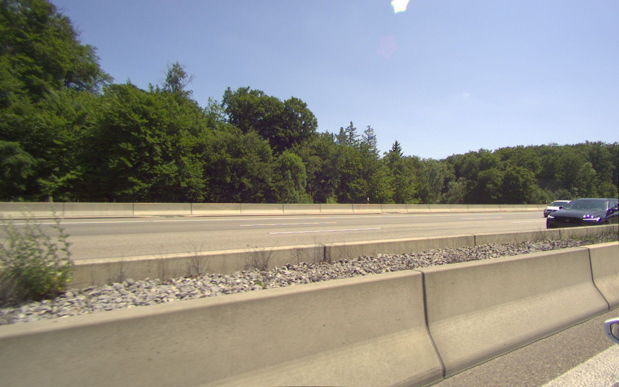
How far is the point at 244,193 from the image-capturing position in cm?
4139

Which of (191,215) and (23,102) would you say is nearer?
(191,215)

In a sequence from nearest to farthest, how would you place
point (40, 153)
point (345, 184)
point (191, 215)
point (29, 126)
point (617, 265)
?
point (617, 265) < point (191, 215) < point (29, 126) < point (40, 153) < point (345, 184)

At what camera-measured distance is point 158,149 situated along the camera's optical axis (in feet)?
118

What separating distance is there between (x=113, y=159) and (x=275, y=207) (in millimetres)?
19770

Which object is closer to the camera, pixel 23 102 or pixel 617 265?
pixel 617 265

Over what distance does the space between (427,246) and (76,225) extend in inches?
564

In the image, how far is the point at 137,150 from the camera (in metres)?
32.8

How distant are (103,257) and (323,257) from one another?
5526mm

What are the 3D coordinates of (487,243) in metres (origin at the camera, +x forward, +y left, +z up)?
(6.31, -3.49, -0.91)

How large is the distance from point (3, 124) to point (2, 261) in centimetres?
3343

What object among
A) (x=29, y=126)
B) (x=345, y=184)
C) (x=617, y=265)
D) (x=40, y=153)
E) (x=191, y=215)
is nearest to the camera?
(x=617, y=265)

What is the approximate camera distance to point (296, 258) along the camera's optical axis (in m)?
4.27

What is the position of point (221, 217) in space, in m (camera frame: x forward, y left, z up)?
(19.04, 5.41, -1.24)

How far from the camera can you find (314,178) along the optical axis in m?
60.5

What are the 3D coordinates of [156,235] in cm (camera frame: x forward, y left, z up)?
(1085, 530, -129)

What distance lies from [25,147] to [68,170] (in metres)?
3.97

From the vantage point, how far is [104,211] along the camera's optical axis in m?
19.4

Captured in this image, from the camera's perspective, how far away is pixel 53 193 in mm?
35220

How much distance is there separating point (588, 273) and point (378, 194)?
64360 millimetres

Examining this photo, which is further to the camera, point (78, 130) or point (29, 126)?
point (78, 130)

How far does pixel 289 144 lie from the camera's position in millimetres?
73447

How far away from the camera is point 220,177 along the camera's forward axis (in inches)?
1525
